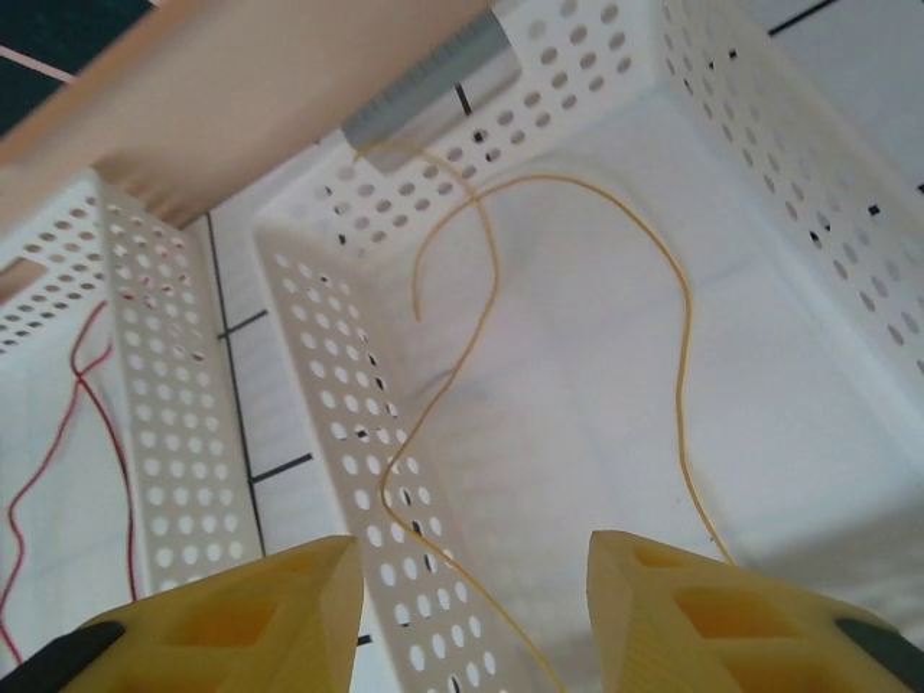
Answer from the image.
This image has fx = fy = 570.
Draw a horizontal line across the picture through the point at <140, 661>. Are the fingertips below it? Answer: No
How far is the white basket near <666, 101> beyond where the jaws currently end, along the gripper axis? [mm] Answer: 223 millimeters
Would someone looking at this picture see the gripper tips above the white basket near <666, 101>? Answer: No
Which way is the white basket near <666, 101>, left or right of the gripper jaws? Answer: Right
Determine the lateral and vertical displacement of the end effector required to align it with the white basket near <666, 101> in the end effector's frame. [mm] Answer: Right by 93 millimeters and up by 59 millimeters
